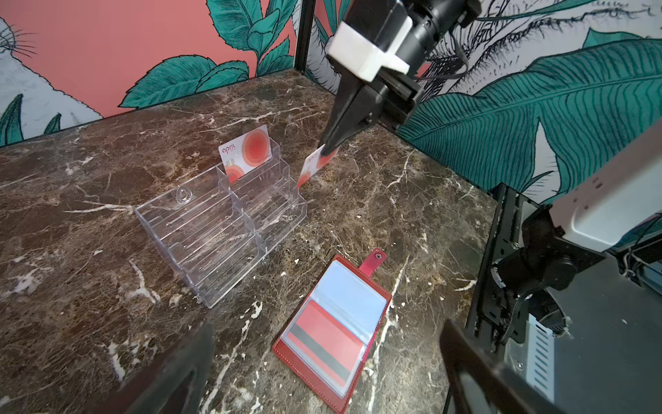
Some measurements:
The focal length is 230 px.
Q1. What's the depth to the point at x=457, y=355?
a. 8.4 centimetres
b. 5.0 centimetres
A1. a

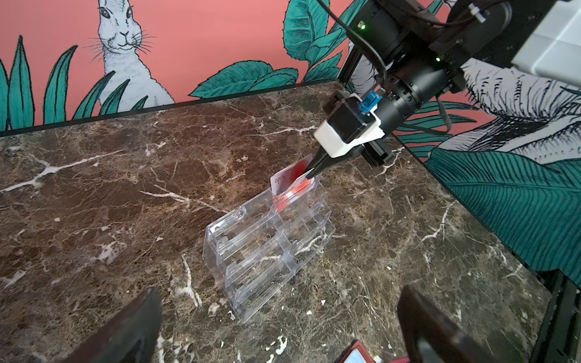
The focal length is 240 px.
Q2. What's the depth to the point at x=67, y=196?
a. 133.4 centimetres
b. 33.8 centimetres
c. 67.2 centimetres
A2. b

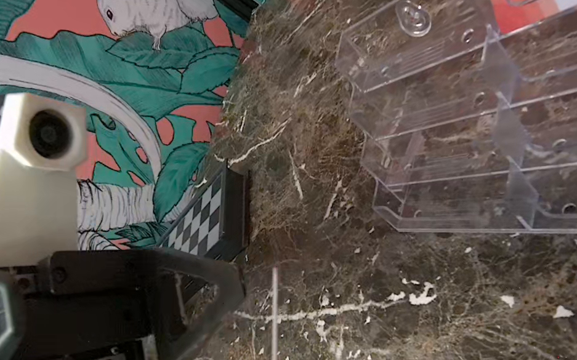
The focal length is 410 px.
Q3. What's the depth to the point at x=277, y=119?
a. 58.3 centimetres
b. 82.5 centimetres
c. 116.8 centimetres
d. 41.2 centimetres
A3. a

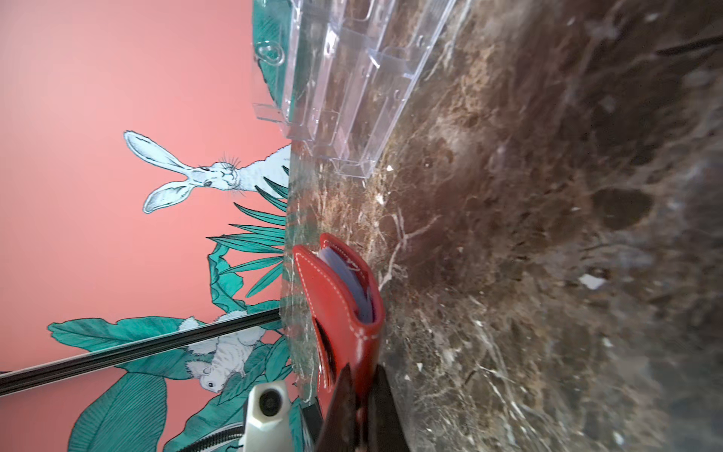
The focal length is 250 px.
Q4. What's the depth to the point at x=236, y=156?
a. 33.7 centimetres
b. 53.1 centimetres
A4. b

